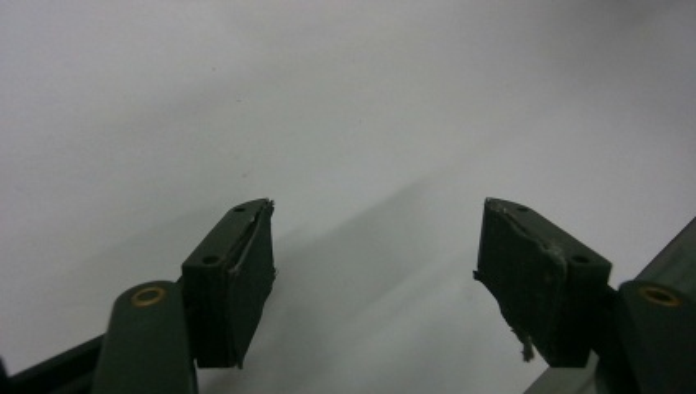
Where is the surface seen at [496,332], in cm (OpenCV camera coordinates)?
(5.4, 4.9, 12.8)

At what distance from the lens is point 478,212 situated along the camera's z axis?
144mm

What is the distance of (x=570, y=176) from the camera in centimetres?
16.0

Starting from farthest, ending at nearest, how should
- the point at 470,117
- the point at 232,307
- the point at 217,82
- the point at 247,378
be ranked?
1. the point at 470,117
2. the point at 217,82
3. the point at 247,378
4. the point at 232,307

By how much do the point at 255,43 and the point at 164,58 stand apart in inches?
1.38

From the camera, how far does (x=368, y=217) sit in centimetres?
13.2

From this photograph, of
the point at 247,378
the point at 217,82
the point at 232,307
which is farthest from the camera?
the point at 217,82

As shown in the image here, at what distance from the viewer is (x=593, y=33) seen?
19.8cm

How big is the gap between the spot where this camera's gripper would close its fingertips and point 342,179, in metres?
0.027

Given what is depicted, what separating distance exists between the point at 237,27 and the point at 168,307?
0.125 meters

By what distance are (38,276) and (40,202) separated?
0.91 inches

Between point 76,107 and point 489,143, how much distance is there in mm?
159

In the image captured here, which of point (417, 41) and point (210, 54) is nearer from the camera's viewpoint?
point (210, 54)

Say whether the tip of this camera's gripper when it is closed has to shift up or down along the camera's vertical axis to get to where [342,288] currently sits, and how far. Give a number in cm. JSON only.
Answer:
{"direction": "down", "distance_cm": 2.4}

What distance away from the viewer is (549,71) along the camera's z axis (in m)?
0.178

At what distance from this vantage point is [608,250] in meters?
0.151

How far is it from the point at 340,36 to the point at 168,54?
0.232 ft

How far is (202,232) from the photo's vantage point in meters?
0.118

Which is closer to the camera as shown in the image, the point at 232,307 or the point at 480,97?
the point at 232,307

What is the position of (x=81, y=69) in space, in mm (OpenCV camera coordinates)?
(-96, -46, 127)

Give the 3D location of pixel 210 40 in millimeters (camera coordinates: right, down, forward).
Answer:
(-55, -63, 142)

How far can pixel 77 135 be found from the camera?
11.9 centimetres

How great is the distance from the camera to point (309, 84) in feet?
0.474

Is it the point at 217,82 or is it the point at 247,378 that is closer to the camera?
the point at 247,378

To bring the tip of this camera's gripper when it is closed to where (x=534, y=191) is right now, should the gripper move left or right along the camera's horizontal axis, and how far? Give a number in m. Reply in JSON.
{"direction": "right", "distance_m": 0.070}

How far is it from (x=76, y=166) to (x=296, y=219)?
0.242 feet

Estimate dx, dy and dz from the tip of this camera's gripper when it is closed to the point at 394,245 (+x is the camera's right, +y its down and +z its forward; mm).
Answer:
(7, 10, 17)
